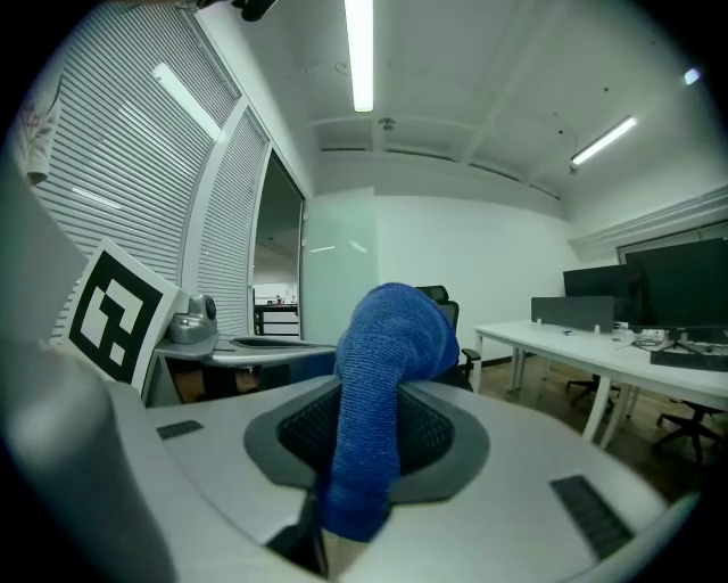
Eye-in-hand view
- more remote of point column 313, row 415 and point column 315, row 306: point column 315, row 306
- camera depth of point column 458, row 289: 2.13 m
- point column 316, row 226 camera depth: 1.88 m
- camera-to-point column 518, row 257 distance: 2.16 m
- depth of point column 317, row 260: 1.86 m
- point column 464, row 295 distance from viewpoint: 2.12 m
- dist point column 315, row 306 to point column 316, row 226: 0.93 m
